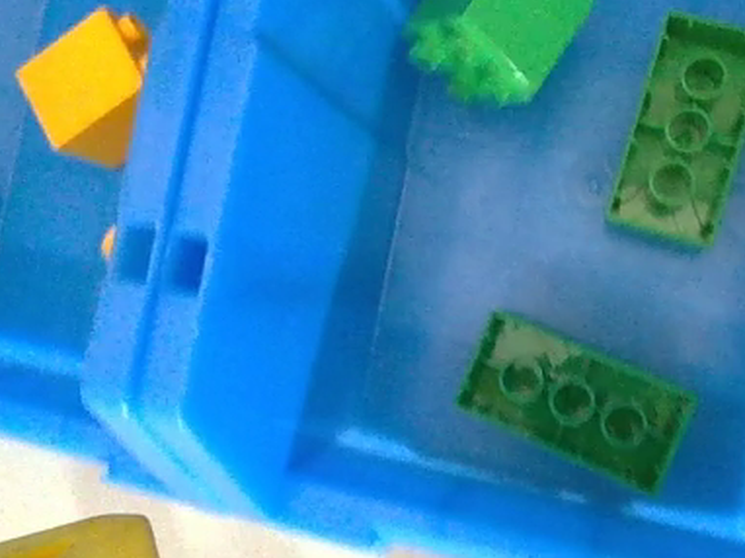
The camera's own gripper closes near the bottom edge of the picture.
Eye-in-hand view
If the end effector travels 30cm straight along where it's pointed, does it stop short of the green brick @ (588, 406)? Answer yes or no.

no

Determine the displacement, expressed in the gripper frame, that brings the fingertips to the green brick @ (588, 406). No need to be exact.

right 3cm, down 6cm, forward 12cm

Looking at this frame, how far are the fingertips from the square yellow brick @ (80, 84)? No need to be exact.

22cm

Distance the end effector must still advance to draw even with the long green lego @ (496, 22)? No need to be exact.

16cm

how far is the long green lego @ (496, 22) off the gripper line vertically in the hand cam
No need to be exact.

up 4cm

